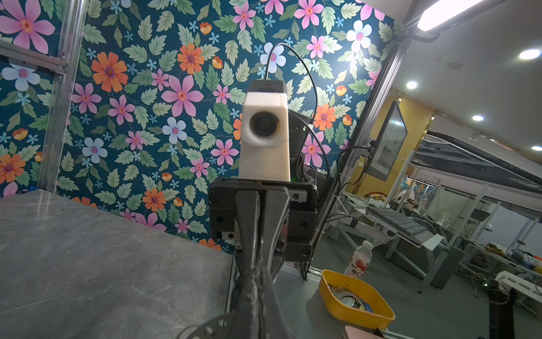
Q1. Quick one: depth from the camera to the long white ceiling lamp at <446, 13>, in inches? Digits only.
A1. 18.8

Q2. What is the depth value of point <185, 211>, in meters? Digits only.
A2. 0.758

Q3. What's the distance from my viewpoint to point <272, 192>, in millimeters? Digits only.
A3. 163

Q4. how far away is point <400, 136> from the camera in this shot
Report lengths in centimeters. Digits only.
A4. 68.8

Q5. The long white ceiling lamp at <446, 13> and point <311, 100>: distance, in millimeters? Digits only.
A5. 377

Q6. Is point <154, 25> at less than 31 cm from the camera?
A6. Nope.

